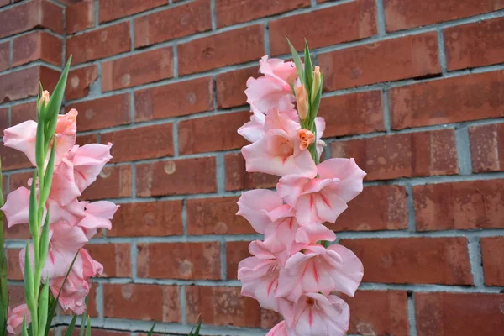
<question>Under 0.6 m from the camera, the red brick at x=414, y=260? Answer yes or no.</question>
<answer>no</answer>
<question>How far away from the viewer does the unopened flower bud at x=301, y=102 sit, in meters?</question>
<answer>0.855</answer>
<question>From the camera's point of view, is pixel x=191, y=178 or pixel x=48, y=163 farther away?</question>
<answer>pixel x=191, y=178</answer>
<question>Work out whether pixel x=487, y=24 or the green sepal at x=55, y=104 is the more distant one.</question>
<answer>pixel x=487, y=24</answer>
<question>Measure how far the unopened flower bud at x=301, y=102 and the red brick at x=414, y=260 are from each other. I need it in meters.</question>
<answer>0.472</answer>
